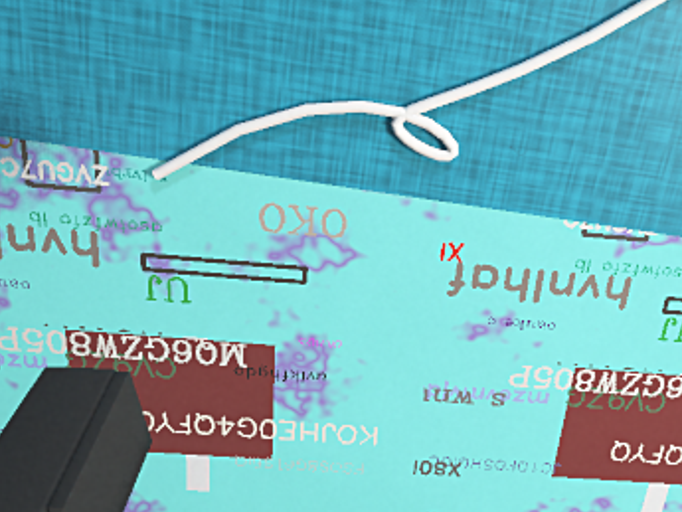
Query: Tell me the distance from the camera to the spot at pixel (356, 78). Round it.
Result: Around 24 cm.
Query: Tell me the distance from the camera to the spot at pixel (222, 196). Round it.
Result: Around 26 cm.
Query: Tell me the distance from the camera to the spot at pixel (309, 196). Round it.
Result: Around 26 cm.
Query: Tell me the distance from the camera to the spot at pixel (483, 257). Round it.
Result: Around 26 cm.
